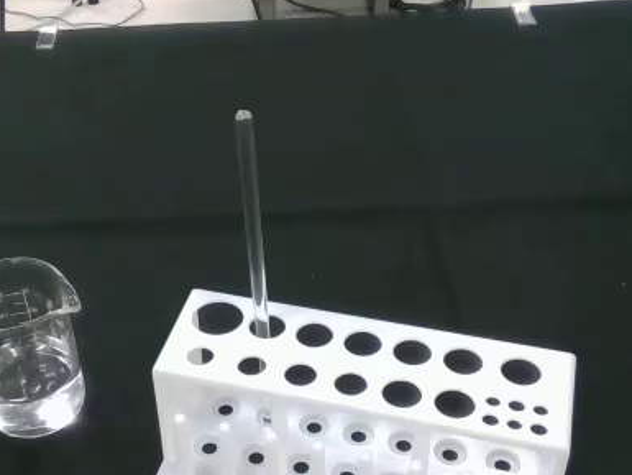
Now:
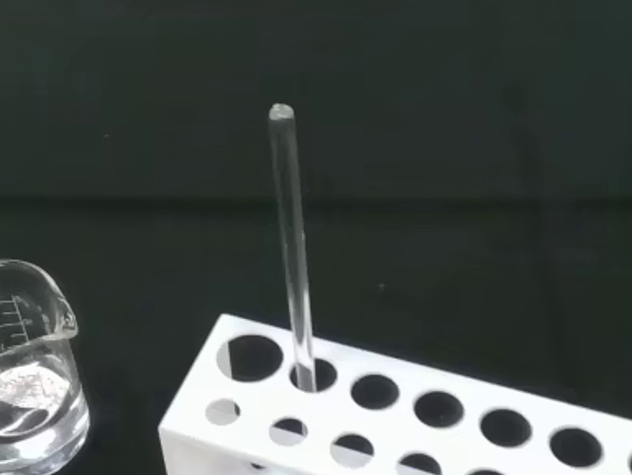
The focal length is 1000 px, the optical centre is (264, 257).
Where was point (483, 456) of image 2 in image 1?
[396, 372]
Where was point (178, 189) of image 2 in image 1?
[139, 211]
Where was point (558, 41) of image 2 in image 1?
[443, 84]
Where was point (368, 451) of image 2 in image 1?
[312, 375]
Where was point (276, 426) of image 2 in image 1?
[242, 363]
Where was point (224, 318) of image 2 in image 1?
[194, 291]
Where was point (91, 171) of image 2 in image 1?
[64, 201]
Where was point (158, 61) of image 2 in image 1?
[112, 111]
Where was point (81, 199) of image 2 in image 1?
[58, 223]
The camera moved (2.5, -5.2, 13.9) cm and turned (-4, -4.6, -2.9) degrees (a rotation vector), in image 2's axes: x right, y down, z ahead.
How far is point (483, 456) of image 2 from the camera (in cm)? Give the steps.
Same point in image 1: (396, 372)
Lens distortion: small
Without the rotation = (396, 372) rotated by (4, 4.6, 2.9) degrees = (473, 311)
Shift in y = 311 − 456 = -145 px
Pixels from centre = 311 − 257 = 54 px
Depth = (focal length × move down − pixels from centre × move ahead) ÷ shift = (1000 × (-5.2) − 54 × 13.9) ÷ (-145) = (-5200 − 750.6) ÷ (-145) = -5950.6 ÷ (-145) = 41.0 cm
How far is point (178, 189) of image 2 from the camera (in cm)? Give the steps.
Same point in image 1: (139, 211)
Lens distortion: small
Without the rotation = (139, 211) rotated by (4, 4.6, 2.9) degrees = (224, 137)
Shift in y = 137 − 189 = -52 px
Pixels from centre = 137 − 257 = -120 px
Depth = (focal length × move down − pixels from centre × move ahead) ÷ shift = (1000 × (-5.2) − (-120) × 13.9) ÷ (-52) = (-5200 − (-1668)) ÷ (-52) = -3532 ÷ (-52) = 67.9 cm
